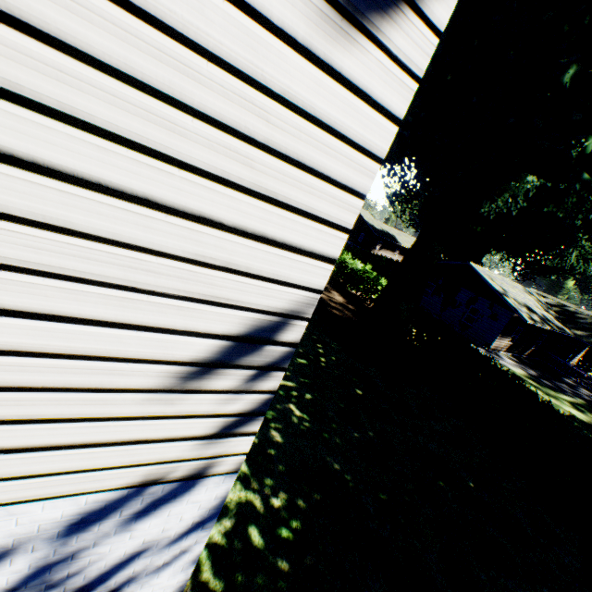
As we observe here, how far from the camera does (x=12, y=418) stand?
3.87 feet

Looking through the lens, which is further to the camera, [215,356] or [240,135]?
[215,356]

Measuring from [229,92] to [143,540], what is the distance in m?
2.49

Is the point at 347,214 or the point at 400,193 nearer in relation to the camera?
the point at 347,214

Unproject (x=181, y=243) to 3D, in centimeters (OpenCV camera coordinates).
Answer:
(-44, -20, 114)

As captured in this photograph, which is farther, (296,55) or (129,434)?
(129,434)

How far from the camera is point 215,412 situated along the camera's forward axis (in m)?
1.61

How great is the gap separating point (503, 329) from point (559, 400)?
5.94 metres

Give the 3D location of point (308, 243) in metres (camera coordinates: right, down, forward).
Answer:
(0.06, -0.24, 1.37)

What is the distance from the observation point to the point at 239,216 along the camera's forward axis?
1184 mm

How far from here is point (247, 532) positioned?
495 centimetres

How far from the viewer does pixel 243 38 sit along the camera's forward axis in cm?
94

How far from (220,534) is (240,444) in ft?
13.9

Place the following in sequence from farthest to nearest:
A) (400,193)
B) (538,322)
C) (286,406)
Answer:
(538,322)
(400,193)
(286,406)

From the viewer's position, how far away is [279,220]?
126 centimetres

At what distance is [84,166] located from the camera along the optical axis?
3.01 feet

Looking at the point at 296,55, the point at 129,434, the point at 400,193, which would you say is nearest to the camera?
the point at 296,55

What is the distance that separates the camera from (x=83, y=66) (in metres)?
0.82

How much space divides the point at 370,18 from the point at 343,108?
29cm

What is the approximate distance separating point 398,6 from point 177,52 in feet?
2.68

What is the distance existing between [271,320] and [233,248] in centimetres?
43

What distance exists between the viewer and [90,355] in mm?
1192

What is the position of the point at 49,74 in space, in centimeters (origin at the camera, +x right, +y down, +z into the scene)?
(-67, -60, 80)
